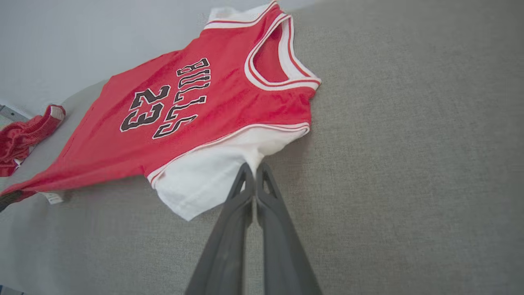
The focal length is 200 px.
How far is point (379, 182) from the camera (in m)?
0.16
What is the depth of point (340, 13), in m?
0.29
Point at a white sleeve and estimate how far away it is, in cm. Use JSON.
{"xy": [197, 180], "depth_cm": 15.3}
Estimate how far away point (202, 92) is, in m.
0.28
